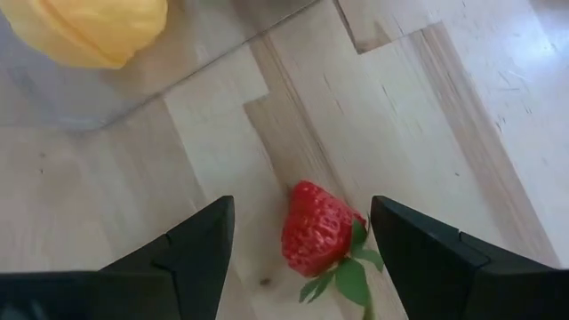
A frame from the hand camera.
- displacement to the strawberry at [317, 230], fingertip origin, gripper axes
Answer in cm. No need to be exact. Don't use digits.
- Right by zero centimetres, then down by zero centimetres, then back by one centimetre.
